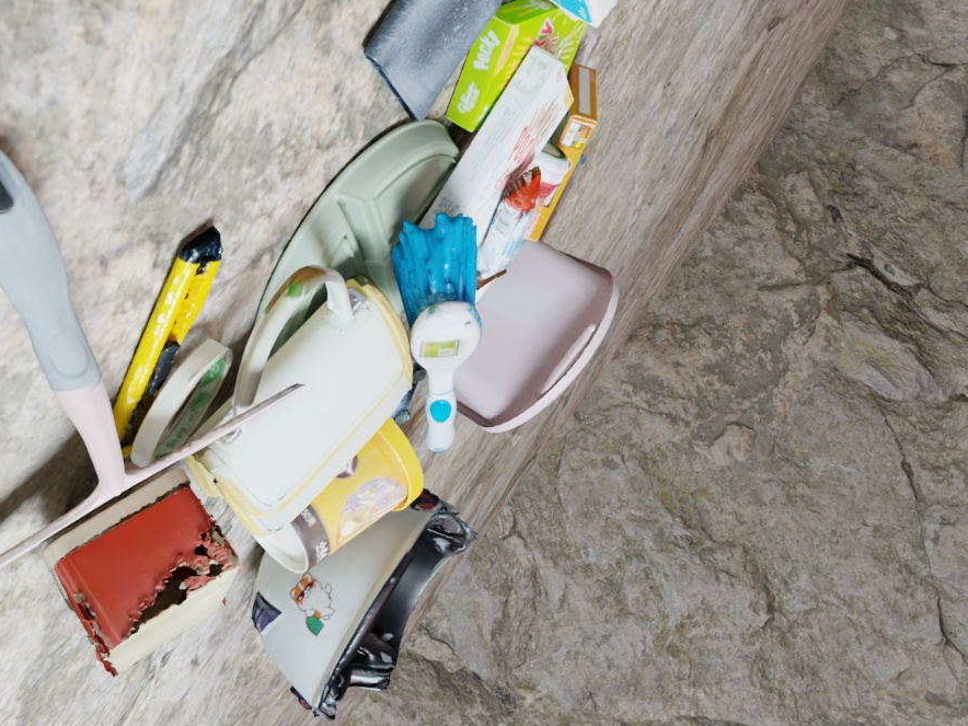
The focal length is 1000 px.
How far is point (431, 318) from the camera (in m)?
0.74
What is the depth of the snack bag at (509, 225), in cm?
77.8
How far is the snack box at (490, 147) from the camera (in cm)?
75.0
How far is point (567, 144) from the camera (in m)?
0.89
